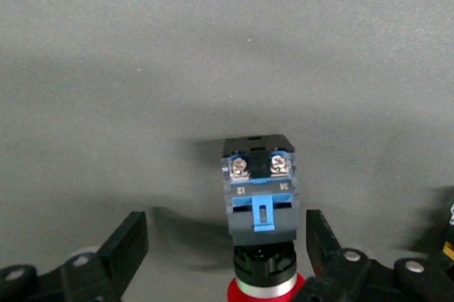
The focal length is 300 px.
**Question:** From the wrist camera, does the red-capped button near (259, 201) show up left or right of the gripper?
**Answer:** right

